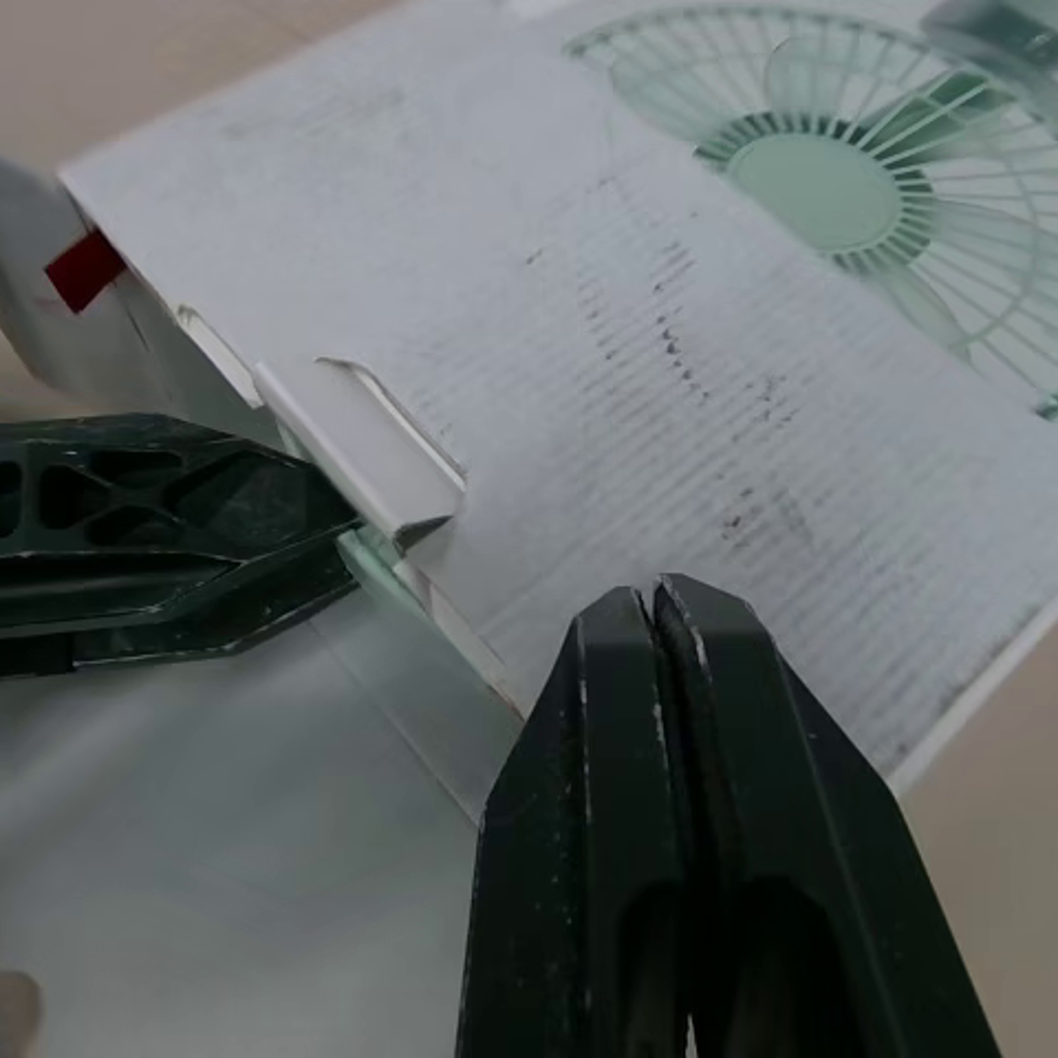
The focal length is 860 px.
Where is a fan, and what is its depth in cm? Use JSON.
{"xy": [889, 153], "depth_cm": 14.4}
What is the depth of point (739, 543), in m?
0.106
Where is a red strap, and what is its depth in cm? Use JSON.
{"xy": [84, 270], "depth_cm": 12.6}
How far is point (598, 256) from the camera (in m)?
0.128
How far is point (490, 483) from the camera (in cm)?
10.8
